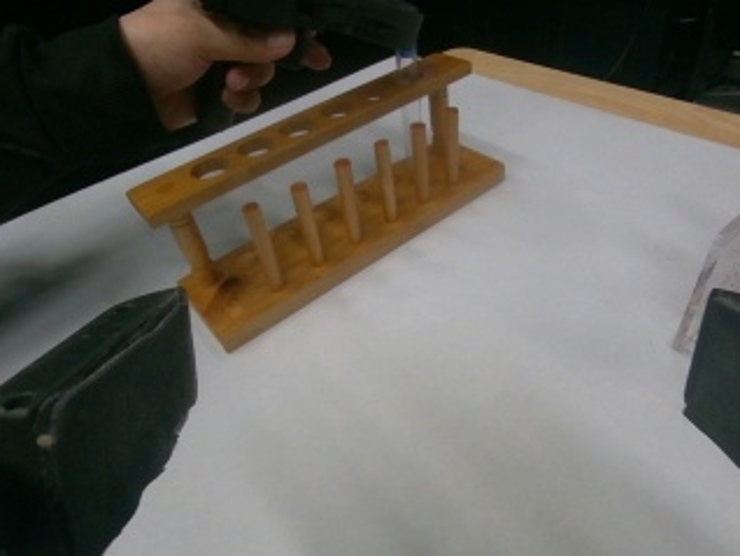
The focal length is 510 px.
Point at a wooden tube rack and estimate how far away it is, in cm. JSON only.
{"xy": [250, 284], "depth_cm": 31.3}
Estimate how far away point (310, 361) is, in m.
0.282
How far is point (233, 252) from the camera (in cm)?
33.8
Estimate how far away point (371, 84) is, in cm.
34.2
